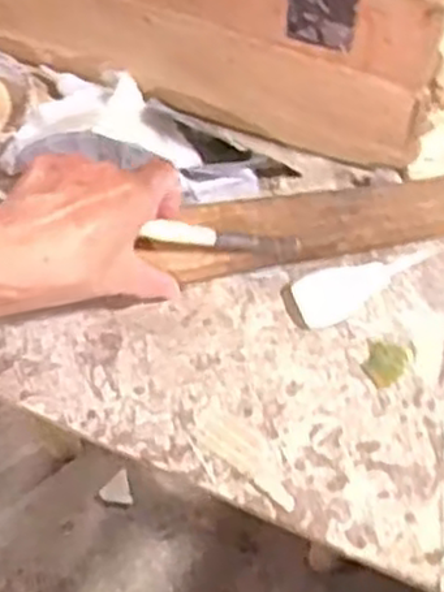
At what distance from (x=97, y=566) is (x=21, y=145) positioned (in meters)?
0.71

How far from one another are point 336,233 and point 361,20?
13.9cm

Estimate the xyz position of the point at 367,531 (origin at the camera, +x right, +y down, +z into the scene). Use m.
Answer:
(0.081, 0.131, 0.496)

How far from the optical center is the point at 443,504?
1.639 feet

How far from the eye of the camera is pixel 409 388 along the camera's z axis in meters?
0.53

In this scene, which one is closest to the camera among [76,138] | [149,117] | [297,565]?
[76,138]

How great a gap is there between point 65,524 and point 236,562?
21.7cm

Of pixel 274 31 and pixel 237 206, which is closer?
pixel 274 31

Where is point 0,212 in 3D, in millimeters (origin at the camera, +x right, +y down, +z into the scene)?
(-113, -43, 465)

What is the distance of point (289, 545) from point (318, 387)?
0.63 metres

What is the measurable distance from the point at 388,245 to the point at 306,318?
0.07 metres

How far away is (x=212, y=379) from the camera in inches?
21.31

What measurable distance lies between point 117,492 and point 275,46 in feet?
2.52

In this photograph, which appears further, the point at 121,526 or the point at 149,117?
the point at 121,526

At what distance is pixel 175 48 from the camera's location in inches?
22.01

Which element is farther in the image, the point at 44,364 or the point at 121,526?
the point at 121,526

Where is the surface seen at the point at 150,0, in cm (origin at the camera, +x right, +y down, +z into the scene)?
(-4.3, -17.8, 52.3)

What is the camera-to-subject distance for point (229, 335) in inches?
21.74

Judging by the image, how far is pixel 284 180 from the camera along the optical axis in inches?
23.49

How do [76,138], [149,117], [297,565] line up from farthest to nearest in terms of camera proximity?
1. [297,565]
2. [149,117]
3. [76,138]

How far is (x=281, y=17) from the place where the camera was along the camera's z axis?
19.30 inches

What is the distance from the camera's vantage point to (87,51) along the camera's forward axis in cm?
60.0

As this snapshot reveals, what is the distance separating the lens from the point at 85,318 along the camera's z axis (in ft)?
1.84
